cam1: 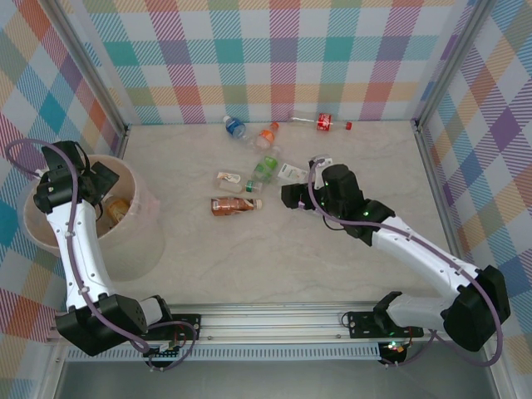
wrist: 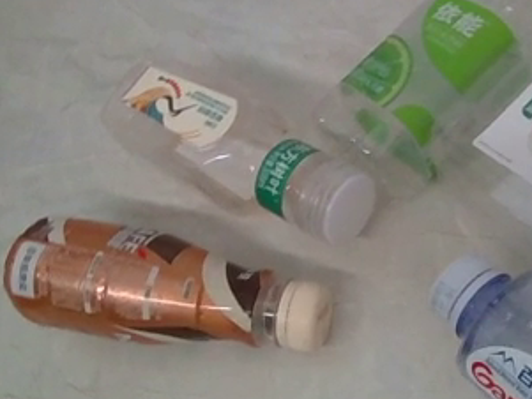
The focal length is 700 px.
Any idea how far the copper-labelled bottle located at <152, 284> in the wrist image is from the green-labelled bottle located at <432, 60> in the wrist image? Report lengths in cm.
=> Approximately 17.1 cm
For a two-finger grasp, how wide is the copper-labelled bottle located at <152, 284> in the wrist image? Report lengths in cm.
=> Approximately 5.1 cm
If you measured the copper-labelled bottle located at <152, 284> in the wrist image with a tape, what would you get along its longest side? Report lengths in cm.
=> Approximately 16.8 cm
